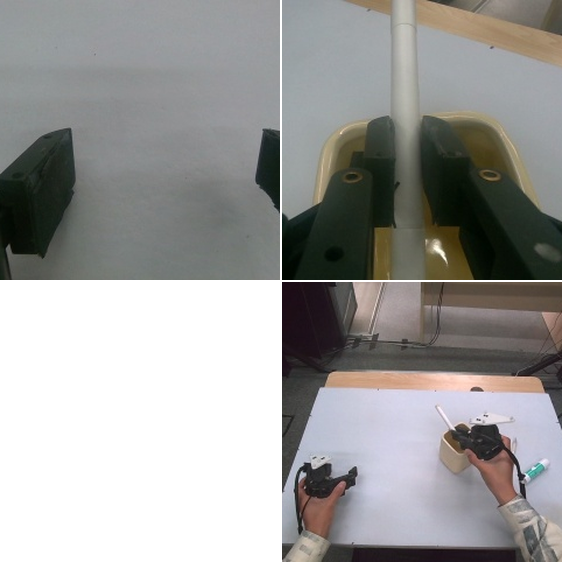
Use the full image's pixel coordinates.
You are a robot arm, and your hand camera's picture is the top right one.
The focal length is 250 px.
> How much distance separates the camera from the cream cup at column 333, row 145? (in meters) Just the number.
0.109
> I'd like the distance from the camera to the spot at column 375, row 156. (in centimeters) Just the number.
7.7
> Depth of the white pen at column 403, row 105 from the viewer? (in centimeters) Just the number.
10.1
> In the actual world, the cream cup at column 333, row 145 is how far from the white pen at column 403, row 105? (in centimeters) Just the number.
3.7
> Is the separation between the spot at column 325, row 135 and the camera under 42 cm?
yes
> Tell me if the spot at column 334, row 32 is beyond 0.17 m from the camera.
yes
